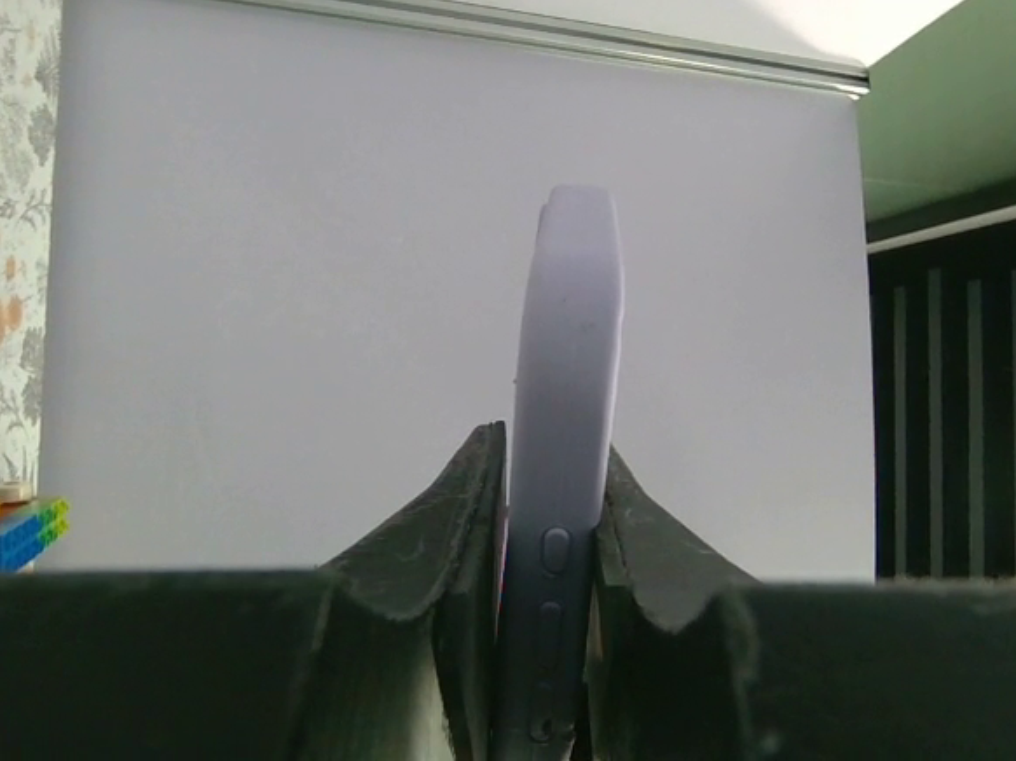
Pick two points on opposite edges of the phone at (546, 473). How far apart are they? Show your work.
True size: about 1.2 cm
Edge pixels: (510, 470), (604, 479)
Size in the image = sqrt((604 - 510)^2 + (479 - 470)^2) = 94 px
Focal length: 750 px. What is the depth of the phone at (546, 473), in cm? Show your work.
Depth = focal length * true size / size in the image = 750 * 1.2 / 94 = 9.6 cm
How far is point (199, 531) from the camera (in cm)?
75.2
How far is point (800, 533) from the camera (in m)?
0.933
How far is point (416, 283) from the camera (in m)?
0.828
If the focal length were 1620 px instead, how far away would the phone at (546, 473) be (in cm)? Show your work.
Depth = focal length * true size / size in the image = 1620 * 1.2 / 94 = 20.7 cm
